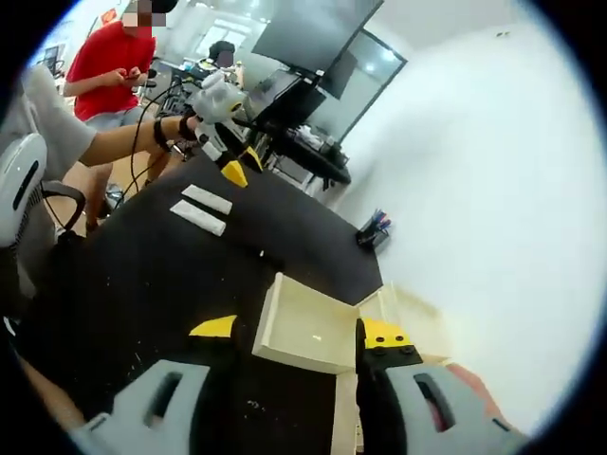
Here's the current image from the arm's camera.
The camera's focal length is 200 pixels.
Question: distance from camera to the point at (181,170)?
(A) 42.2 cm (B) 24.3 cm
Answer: (A) 42.2 cm

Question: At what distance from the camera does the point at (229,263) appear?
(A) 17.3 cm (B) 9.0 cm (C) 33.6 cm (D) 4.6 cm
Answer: (C) 33.6 cm

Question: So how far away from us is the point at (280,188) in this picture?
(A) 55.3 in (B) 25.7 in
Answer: (B) 25.7 in

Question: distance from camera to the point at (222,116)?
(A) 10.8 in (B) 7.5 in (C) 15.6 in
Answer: (A) 10.8 in

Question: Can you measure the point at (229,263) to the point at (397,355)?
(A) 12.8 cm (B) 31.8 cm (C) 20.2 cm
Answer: (B) 31.8 cm

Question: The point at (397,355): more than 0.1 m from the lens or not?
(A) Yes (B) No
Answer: (B) No

